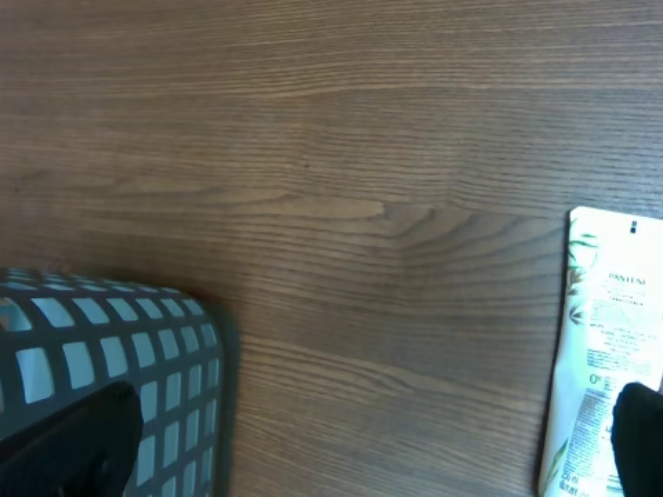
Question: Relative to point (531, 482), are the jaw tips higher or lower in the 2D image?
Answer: higher

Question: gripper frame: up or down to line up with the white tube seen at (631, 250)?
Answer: down

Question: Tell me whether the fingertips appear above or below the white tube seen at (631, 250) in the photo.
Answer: below

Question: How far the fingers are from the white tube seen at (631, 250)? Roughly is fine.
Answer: 0.25 metres

